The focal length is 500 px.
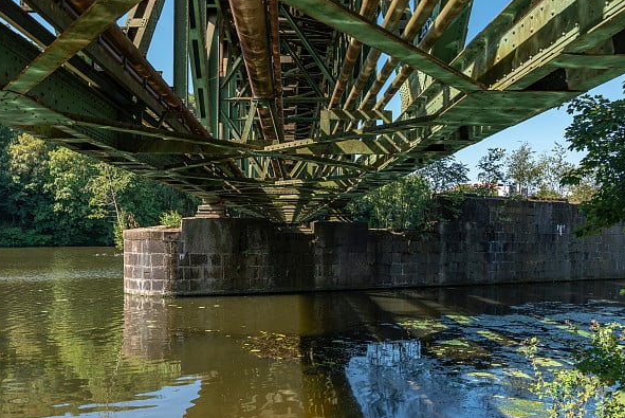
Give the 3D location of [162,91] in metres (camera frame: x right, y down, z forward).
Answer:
(-1.90, -1.48, 6.32)

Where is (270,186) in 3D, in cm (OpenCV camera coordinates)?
(-100, -51, 1170)

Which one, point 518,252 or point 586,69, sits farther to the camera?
point 518,252

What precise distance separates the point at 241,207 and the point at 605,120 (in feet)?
49.4

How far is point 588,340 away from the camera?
14.2m

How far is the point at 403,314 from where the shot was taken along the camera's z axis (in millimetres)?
18300

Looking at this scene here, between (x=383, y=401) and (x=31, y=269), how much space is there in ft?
95.7

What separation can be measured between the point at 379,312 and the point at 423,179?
39.3ft

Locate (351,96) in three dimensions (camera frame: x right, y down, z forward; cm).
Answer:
(54, -155, 704)

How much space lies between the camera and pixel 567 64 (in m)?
3.24

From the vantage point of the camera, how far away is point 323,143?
6.54m

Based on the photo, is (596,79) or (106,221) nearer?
(596,79)

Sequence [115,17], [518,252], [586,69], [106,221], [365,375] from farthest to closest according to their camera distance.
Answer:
1. [106,221]
2. [518,252]
3. [365,375]
4. [586,69]
5. [115,17]

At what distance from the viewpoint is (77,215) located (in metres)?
57.5

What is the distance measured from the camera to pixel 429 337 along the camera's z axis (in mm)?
14820

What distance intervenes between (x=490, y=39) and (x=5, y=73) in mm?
4023

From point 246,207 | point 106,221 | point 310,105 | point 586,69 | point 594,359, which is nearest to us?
point 586,69

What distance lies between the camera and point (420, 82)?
5.75m

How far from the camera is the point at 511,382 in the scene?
411 inches

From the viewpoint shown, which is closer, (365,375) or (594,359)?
(594,359)

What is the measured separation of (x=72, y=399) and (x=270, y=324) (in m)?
7.67

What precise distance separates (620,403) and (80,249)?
55271 millimetres

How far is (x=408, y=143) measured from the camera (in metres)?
7.36
